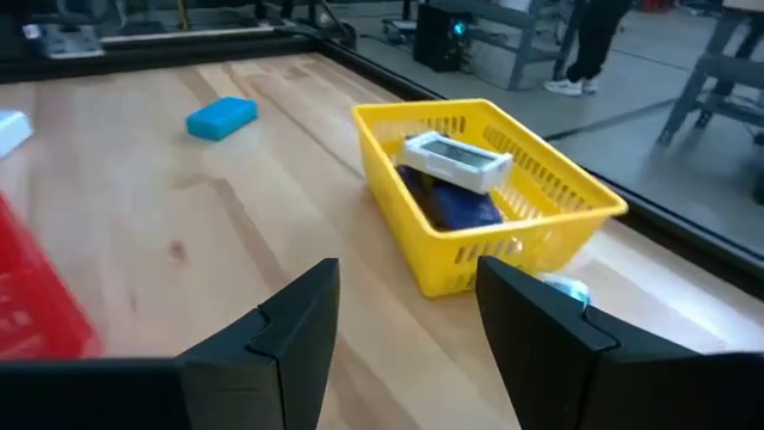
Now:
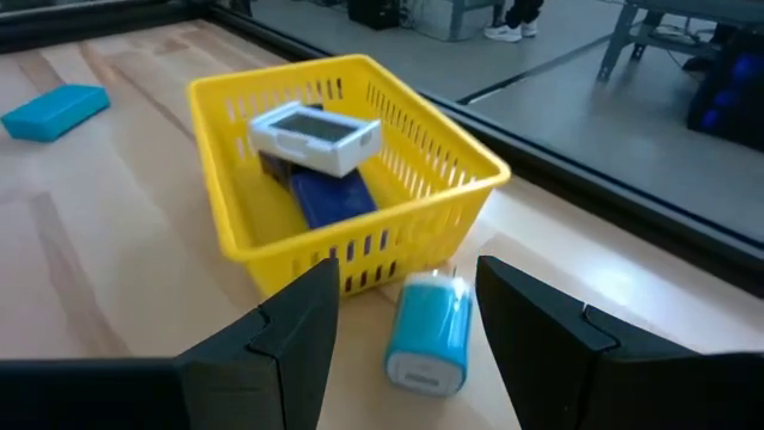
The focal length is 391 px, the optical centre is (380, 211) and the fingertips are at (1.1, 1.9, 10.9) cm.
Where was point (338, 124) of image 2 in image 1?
[477, 153]
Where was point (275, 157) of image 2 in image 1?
[423, 173]
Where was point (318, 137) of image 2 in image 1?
[461, 162]
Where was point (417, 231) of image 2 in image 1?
[536, 243]
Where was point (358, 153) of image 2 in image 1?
[495, 177]
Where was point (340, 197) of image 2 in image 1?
[475, 210]
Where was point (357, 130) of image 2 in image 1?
[496, 160]
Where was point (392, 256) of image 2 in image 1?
[516, 260]
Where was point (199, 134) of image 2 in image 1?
[366, 147]
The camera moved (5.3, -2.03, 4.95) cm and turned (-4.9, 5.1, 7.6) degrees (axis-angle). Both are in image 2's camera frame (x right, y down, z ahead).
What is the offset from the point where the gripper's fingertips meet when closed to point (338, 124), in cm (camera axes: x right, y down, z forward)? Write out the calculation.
Match in image 1: (477, 153)
Lens distortion: small
With the camera's turn undone = (477, 153) rotated by (4.9, -5.1, -7.6) degrees = (432, 110)
Disparity in x = 432 - 338 = 94 px
Pixels from centre = 432 - 380 = 52 px
Depth = (focal length * move right - pixels from centre * move ahead) / disparity = (391 * 5.3 - 52 * 4.95) / 94 = (2072.3 - 257.4) / 94 = 1814.9 / 94 = 19.3 cm
Right of the camera = (x - centre x) * depth / focal length = (338 - 380) * 19.3 / 391 = -2.1 cm
Down from the camera = (y - centre y) * depth / focal length = (124 - 211) * 19.3 / 391 = -4.3 cm
From the fingertips = (right, down, depth) - fingertips = (-2.1, -4.3, 19.3) - (1.1, 1.9, 10.9) = (-3.2, -6.2, 8.4) cm
Between the fingers? no
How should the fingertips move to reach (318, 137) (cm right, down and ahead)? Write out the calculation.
Match in image 1: (461, 162)
Lens distortion: small
With the camera's turn undone = (461, 162) rotated by (4.9, -5.1, -7.6) degrees = (417, 120)
Disparity in x = 417 - 318 = 99 px
Pixels from centre = 417 - 380 = 37 px
Depth = (focal length * move right - pixels from centre * move ahead) / disparity = (391 * 5.3 - 37 * 4.95) / 99 = (2072.3 - 183.15) / 99 = 1889.15 / 99 = 19.1 cm
Right of the camera = (x - centre x) * depth / focal length = (318 - 380) * 19.1 / 391 = -3.0 cm
Down from the camera = (y - centre y) * depth / focal length = (137 - 211) * 19.1 / 391 = -3.6 cm
From the fingertips = (right, down, depth) - fingertips = (-3.0, -3.6, 19.1) - (1.1, 1.9, 10.9) = (-4.1, -5.5, 8.2) cm
Between the fingers? no
